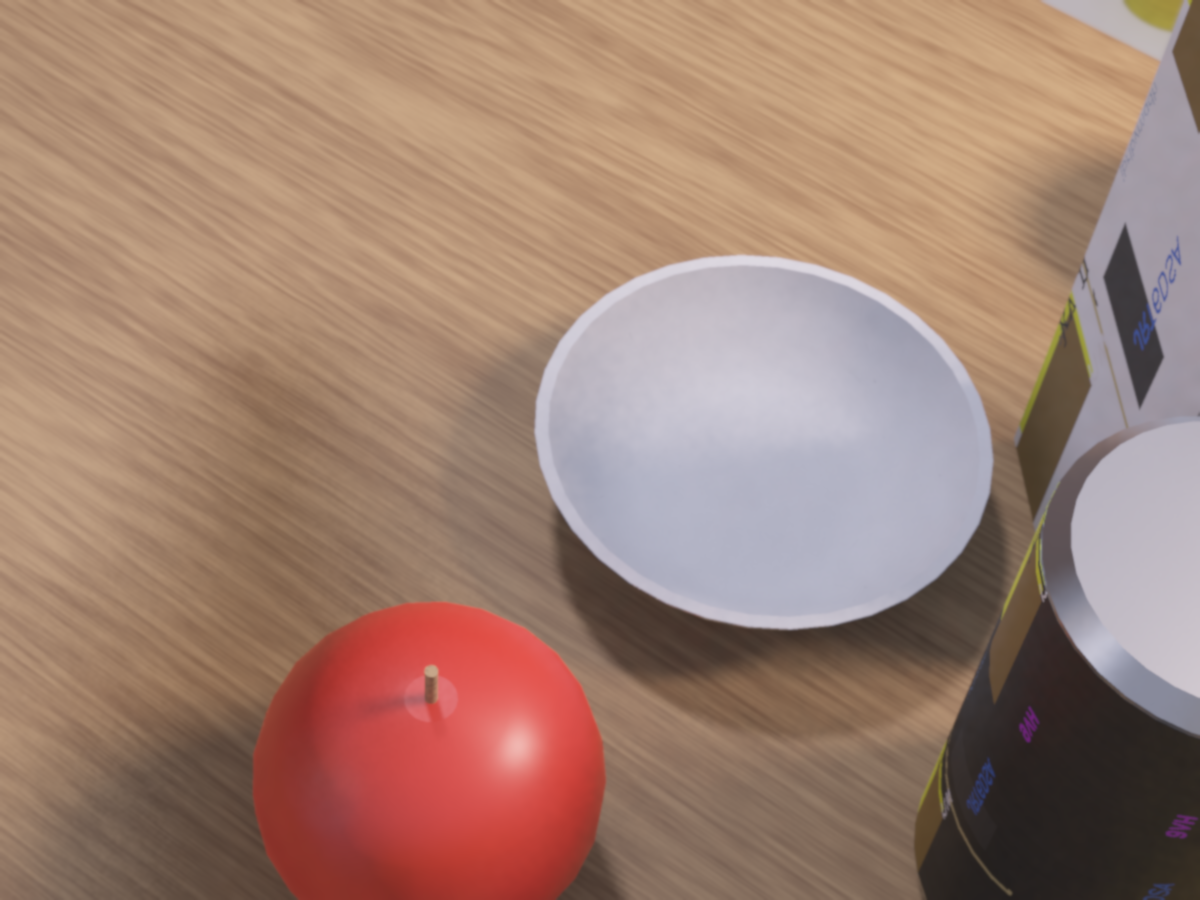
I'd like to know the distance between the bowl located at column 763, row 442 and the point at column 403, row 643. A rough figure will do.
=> 14cm
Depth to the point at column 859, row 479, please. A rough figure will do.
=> 50cm
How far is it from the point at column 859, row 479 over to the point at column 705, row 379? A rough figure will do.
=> 5cm
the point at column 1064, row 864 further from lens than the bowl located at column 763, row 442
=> No
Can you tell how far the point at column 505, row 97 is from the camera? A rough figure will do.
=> 57cm
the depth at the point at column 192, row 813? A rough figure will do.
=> 45cm
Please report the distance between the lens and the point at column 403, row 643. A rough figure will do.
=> 40cm
